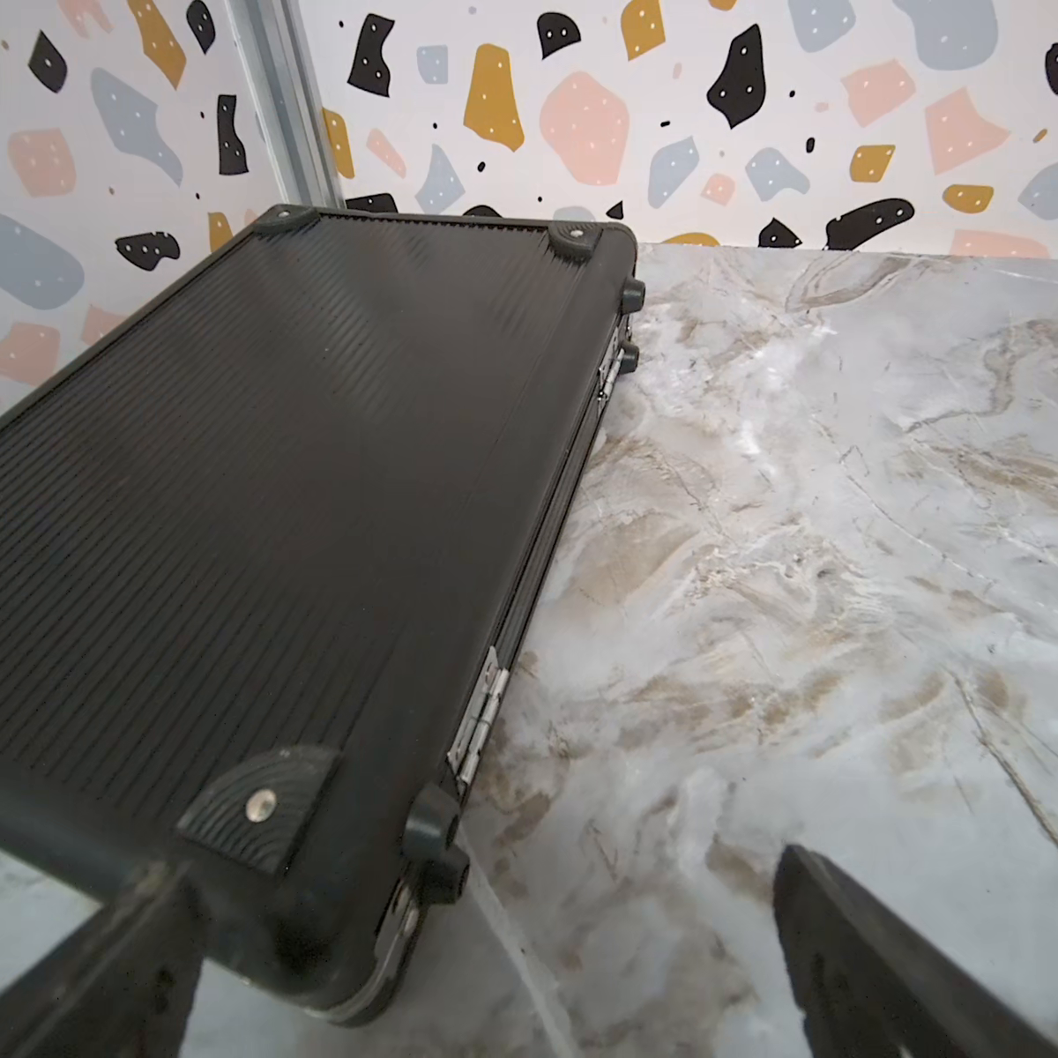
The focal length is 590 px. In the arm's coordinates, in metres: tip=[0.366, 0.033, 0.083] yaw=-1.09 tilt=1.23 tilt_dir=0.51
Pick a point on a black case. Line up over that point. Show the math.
Black case: at (197, 597)
Going straight down, the gripper lands at: (515, 985)
Offset right in the image ≈ -0.081 m
Offset up in the image ≈ 0.072 m
Image right, in the arm's axes = (cos(yaw), sin(yaw)) = (cos(-1.09), sin(-1.09)) = (0.462, -0.887)
Image up, in the arm's axes = (-sin(yaw), cos(yaw)) = (0.887, 0.462)
Move = offset right × image right + offset up × image up = -0.081 × (0.462, -0.887) + 0.072 × (0.887, 0.462) = (0.026, 0.105) m
Goal = tip + move = (0.366, 0.033) + (0.026, 0.105) = (0.392, 0.138) m
Distance to move = √(0.026² + 0.105²) = 0.108 m
Lined up already (within 0.02 m)? 0.108 ≥ 0.02, so no
